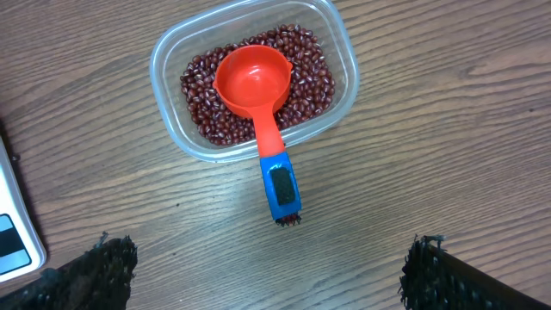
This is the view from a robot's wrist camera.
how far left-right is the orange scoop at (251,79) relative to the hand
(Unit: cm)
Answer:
left by 2
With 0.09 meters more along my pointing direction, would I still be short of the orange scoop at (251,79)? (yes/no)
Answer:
Yes.
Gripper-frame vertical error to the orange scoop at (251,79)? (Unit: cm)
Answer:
up by 3
